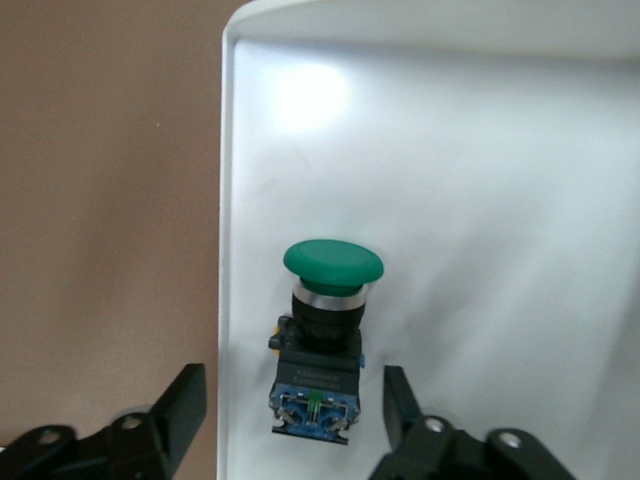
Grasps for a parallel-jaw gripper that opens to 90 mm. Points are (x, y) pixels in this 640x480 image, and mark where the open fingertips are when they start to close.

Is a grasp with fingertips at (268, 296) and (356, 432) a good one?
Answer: Yes

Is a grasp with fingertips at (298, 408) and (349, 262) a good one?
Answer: No

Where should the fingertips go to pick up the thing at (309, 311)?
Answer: [[252, 320], [384, 344]]

